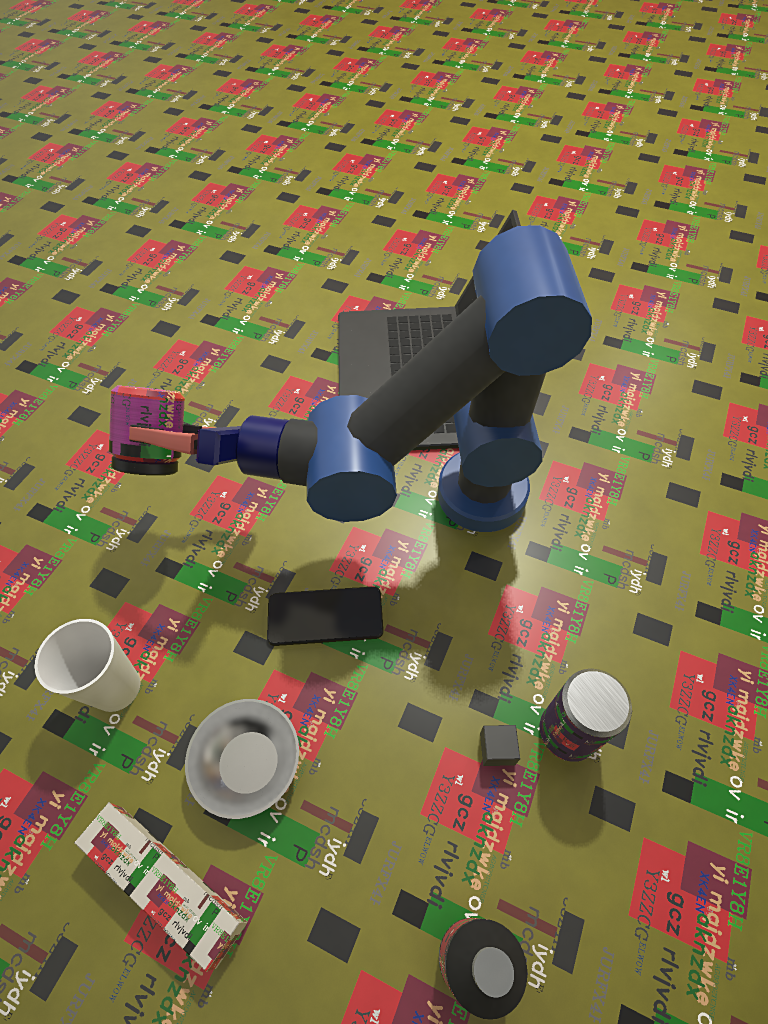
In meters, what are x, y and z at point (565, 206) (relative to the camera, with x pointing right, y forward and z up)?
(0.369, 1.255, 0.622)

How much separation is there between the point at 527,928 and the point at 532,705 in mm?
216

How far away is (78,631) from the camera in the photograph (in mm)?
669

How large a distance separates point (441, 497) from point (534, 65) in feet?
4.614

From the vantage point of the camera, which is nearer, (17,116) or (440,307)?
(440,307)

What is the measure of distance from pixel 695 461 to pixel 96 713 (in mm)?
866

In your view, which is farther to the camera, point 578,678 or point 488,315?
point 578,678

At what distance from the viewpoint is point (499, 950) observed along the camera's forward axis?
1.537 ft

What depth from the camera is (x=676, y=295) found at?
1100 mm

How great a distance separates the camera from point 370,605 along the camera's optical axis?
77.5 centimetres

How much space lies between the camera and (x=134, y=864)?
23.51 inches

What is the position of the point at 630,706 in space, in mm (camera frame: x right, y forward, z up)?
(237, 592, -187)

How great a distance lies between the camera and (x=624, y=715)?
1.921 feet

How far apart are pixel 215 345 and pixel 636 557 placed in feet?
2.450

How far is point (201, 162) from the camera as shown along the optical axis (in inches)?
53.93

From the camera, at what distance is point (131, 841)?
0.608 metres

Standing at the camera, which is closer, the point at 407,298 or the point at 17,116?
the point at 407,298
